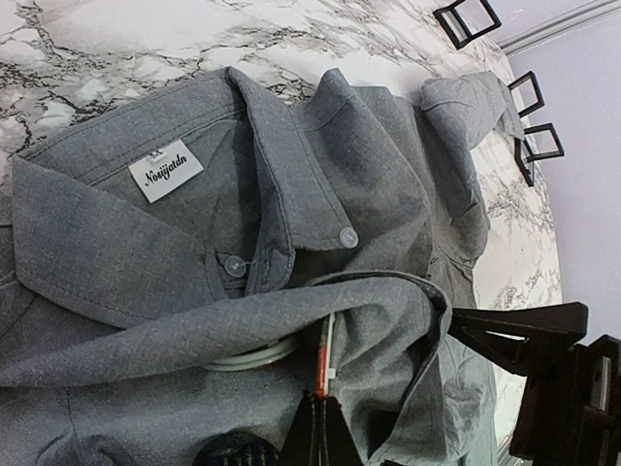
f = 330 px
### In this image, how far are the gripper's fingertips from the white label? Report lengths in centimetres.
about 12.8 cm

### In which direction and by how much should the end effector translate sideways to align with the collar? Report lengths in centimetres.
left: 8.9 cm

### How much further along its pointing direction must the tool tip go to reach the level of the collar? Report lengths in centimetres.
about 3.3 cm

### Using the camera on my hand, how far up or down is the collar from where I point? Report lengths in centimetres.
up: 3.8 cm

